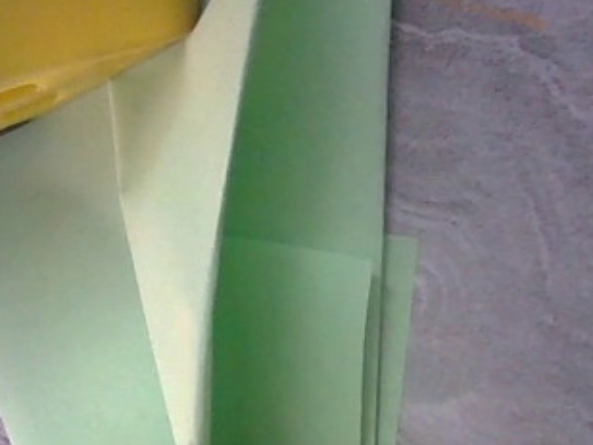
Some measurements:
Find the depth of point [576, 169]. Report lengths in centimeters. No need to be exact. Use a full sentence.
The scene depth at point [576, 169] is 8 centimeters.
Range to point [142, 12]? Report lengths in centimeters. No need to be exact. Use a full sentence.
The camera is separated from point [142, 12] by 9 centimeters.
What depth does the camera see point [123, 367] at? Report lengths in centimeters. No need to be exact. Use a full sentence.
Relative to the camera, point [123, 367] sits at a depth of 11 centimeters.
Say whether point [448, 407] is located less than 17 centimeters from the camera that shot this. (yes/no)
Yes
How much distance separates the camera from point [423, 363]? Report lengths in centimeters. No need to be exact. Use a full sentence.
The depth of point [423, 363] is 8 centimeters.
